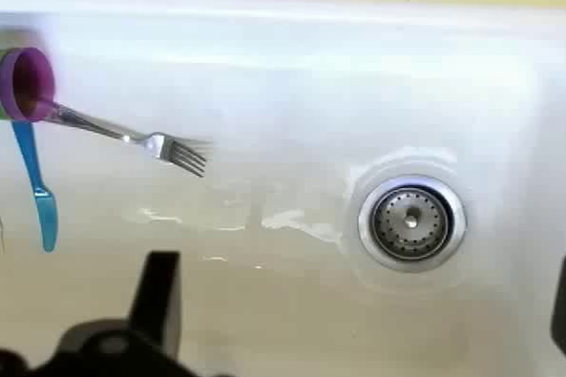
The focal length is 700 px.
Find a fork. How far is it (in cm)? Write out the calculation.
Pixel: (178, 151)
Endpoints: (44, 118), (206, 160)
Apparent size = √((206 - 44)² + (160 - 118)²) = 167 px
True size ≈ 18.3 cm
Depth = focal length · true size / apparent size = 700 · 18.3 / 167 = 76.7 cm
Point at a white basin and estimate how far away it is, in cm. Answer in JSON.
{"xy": [345, 94], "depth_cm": 70.1}
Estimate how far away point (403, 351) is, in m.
0.796
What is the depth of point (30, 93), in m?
0.741
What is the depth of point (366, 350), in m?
0.803
